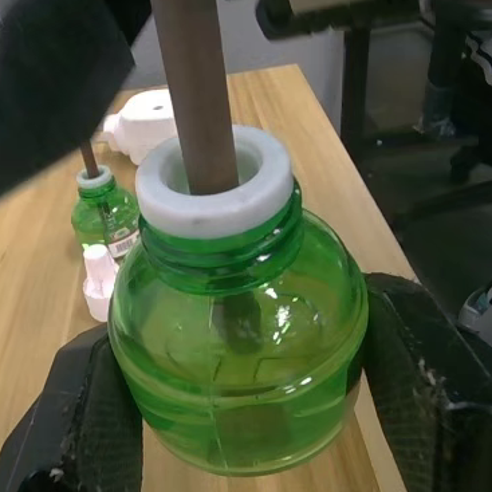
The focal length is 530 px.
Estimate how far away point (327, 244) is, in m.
0.083
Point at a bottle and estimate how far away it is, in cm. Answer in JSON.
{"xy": [236, 355], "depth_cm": 7.6}
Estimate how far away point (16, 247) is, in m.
0.373
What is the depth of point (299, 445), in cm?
8.8
